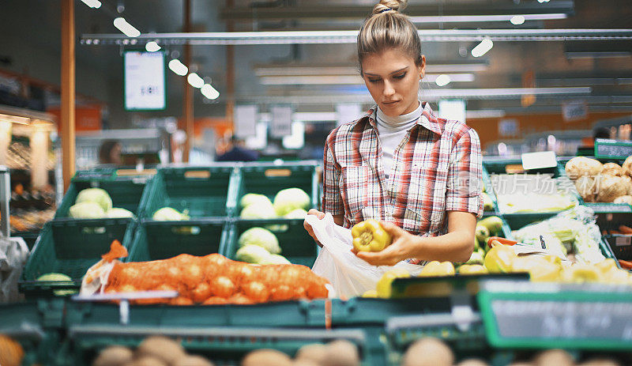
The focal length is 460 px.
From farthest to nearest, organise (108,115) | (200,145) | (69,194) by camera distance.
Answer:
1. (200,145)
2. (108,115)
3. (69,194)

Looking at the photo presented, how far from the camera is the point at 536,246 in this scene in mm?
2859

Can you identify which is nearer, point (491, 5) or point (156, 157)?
point (156, 157)

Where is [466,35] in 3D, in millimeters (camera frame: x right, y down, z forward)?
(1505, -1469, 4637)

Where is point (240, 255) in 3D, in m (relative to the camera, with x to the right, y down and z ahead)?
(-0.57, 0.55, 3.53)

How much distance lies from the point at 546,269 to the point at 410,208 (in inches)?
26.5

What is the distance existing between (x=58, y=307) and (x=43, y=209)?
6564 mm

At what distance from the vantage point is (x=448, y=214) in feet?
6.17

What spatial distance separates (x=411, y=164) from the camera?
1908 mm

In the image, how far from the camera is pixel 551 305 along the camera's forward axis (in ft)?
3.05

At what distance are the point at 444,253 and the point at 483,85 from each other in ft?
63.3

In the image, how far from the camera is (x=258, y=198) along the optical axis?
416 cm

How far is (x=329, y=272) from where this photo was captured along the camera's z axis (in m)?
2.08

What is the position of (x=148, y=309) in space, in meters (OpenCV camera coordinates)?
(-0.42, 0.32, 1.17)

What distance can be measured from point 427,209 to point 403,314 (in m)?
0.79

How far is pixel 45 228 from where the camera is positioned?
3535 millimetres

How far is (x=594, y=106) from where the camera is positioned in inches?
765

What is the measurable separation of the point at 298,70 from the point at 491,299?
8.95m

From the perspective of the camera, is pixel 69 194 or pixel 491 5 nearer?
pixel 69 194

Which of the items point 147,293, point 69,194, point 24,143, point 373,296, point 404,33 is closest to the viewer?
point 147,293

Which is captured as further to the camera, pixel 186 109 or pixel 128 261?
pixel 186 109

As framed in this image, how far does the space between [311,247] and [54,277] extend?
1874 mm

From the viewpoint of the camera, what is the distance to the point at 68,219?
357cm
